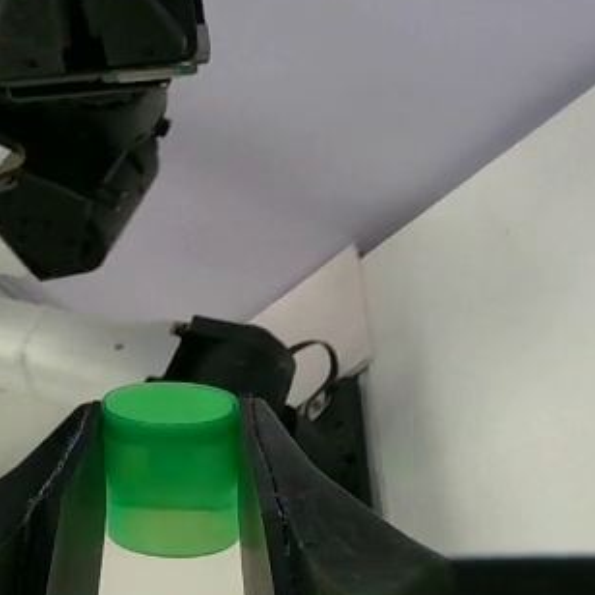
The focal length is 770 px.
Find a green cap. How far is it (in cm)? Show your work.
Position in the image: (172, 453)
Edge pixels: (172, 383), (172, 555)
Size in pixels = 555 − 383 = 172 px
True size ≈ 3.1 cm
Depth = focal length × true size / size in pixels = 770 × 3.1 / 172 = 13.9 cm
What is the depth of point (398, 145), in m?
0.67
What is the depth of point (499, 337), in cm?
49.1
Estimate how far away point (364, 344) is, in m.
0.61
